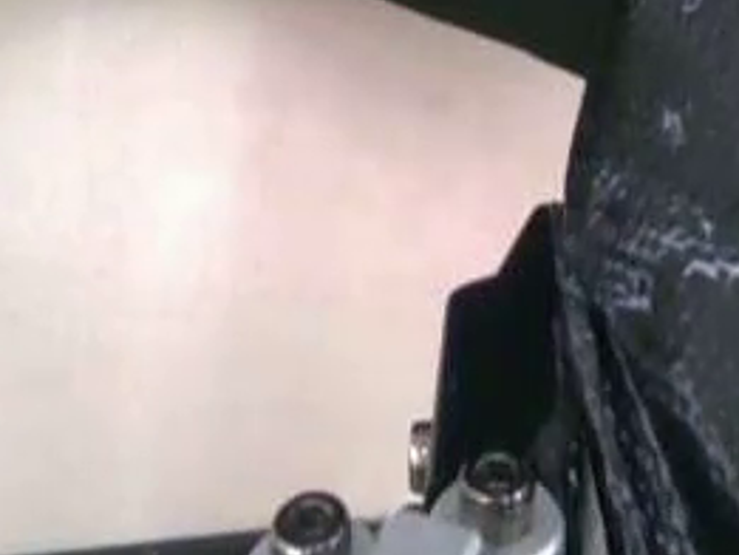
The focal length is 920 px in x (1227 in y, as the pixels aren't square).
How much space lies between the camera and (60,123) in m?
0.363

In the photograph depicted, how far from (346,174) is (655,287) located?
0.318m

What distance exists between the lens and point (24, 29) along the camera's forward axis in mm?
337

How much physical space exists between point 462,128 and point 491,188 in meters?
0.036

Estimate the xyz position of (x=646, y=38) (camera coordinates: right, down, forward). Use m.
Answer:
(0.033, -0.022, 0.106)

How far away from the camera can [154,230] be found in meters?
0.403

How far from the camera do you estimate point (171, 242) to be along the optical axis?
0.410m

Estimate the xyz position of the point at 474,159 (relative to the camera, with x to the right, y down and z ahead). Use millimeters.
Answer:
(50, -41, 425)

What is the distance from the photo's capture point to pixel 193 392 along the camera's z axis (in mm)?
469

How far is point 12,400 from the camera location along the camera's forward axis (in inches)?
17.37

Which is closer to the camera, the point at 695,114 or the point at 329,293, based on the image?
the point at 695,114

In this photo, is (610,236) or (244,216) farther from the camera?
(244,216)

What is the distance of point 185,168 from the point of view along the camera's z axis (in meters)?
0.388

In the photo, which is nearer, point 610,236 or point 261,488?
point 610,236

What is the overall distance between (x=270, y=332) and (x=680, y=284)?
0.370 m

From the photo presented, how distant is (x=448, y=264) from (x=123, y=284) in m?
0.152

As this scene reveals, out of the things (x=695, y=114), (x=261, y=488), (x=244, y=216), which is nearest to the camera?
(x=695, y=114)

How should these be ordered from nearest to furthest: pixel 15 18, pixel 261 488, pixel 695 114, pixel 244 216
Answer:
1. pixel 695 114
2. pixel 15 18
3. pixel 244 216
4. pixel 261 488

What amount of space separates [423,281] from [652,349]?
36.9cm

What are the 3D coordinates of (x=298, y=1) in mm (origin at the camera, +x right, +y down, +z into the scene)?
(-25, -78, 355)

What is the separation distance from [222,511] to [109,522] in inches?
2.34

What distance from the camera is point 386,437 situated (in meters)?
0.537

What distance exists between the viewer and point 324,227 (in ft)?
1.401
